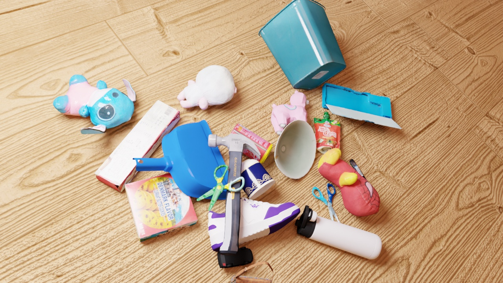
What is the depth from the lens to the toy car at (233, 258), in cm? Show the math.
Edges: (218, 260), (252, 253)
Physical span parallel to the image plane ≈ 8.7 cm
Apparent span = √((252 - 218)² + (260 - 253)²) = 35 px
Focal length ≈ 360 px
Depth = focal length × physical span / apparent span = 360 × 8.7 / 35 = 89.5 cm
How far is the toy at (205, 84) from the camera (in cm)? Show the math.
Edges: (180, 92), (236, 92)
Physical span parallel to the image plane ≈ 16.6 cm
Apparent span = 236 - 180 = 56 px
Depth = focal length × physical span / apparent span = 360 × 16.6 / 56 = 106.7 cm
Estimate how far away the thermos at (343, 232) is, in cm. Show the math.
Edges: (297, 219), (379, 253)
Physical span parallel to the image plane ≈ 23.5 cm
Apparent span = √((379 - 297)² + (253 - 219)²) = 89 px
Depth = focal length × physical span / apparent span = 360 × 23.5 / 89 = 95.1 cm
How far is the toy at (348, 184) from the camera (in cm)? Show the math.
Edges: (324, 153), (372, 214)
Physical span parallel to the image plane ≈ 22.0 cm
Apparent span = √((372 - 324)² + (214 - 153)²) = 78 px
Depth = focal length × physical span / apparent span = 360 × 22.0 / 78 = 101.5 cm
